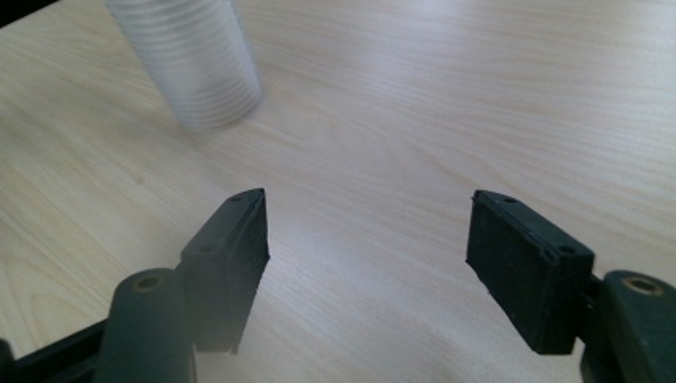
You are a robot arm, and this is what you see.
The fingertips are six centimetres off the tabletop.
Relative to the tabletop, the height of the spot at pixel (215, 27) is six centimetres.
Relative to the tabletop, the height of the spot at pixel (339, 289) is zero centimetres.
